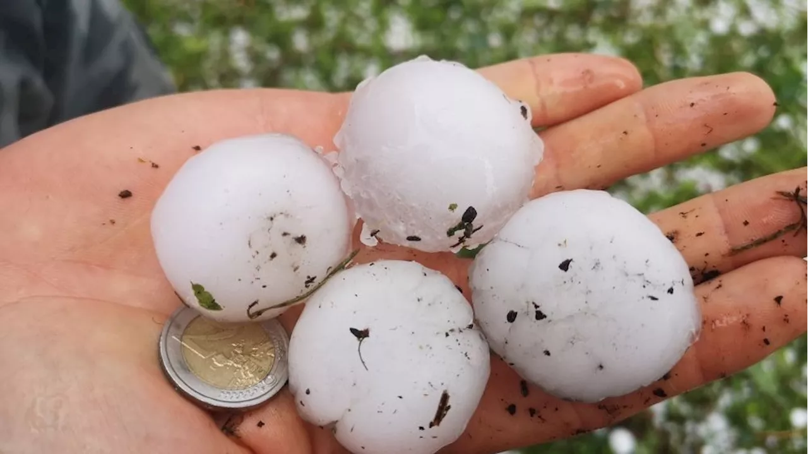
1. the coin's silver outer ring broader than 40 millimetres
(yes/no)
No.
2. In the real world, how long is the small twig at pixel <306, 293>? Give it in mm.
26 millimetres.
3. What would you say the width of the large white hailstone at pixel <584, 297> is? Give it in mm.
45 millimetres.
